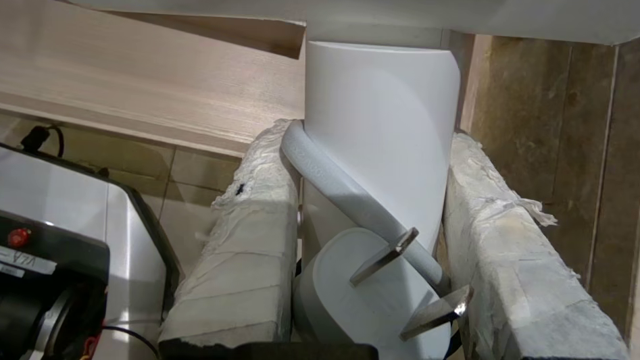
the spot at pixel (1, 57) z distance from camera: 64.5 centimeters
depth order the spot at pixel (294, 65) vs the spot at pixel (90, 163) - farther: The spot at pixel (90, 163)
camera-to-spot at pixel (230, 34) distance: 69.3 centimeters
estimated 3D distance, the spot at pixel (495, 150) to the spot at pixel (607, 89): 24.0 centimeters
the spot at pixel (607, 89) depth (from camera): 53.2 centimeters
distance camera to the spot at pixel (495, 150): 75.7 centimeters
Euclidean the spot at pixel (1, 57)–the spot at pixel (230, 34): 33.6 centimeters
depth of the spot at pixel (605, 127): 52.6 centimeters
